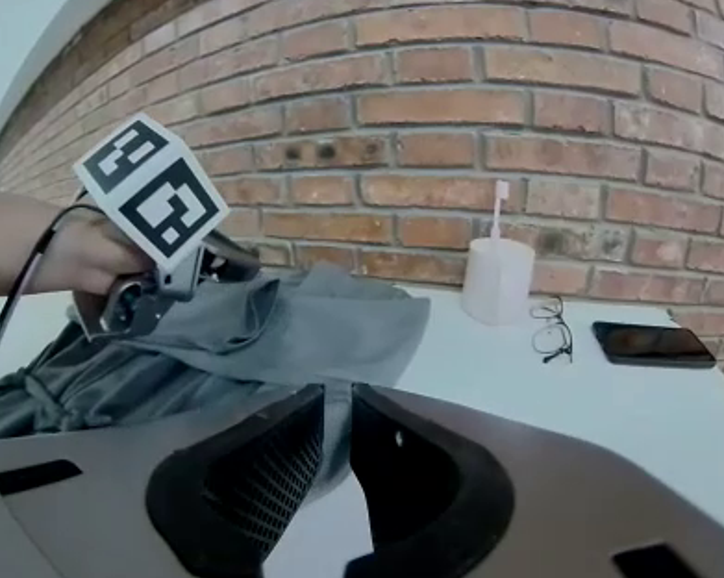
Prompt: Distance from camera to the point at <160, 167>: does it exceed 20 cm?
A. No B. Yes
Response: A

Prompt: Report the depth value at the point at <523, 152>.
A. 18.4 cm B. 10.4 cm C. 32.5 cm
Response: C

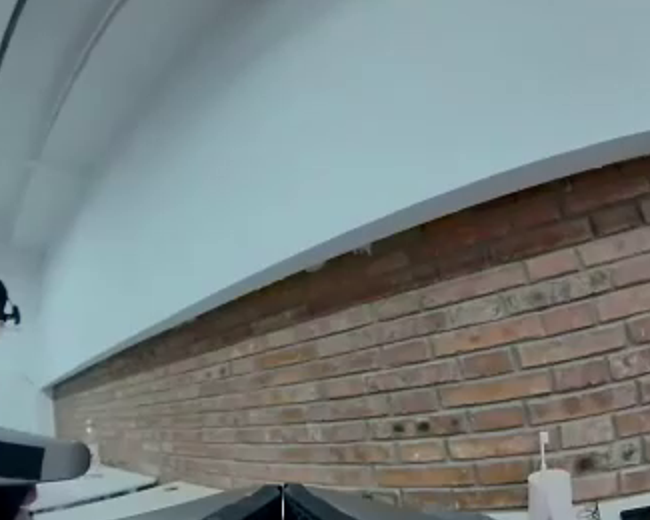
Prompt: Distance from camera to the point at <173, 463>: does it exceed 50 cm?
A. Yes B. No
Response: A

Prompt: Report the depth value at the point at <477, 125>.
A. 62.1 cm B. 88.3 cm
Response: A

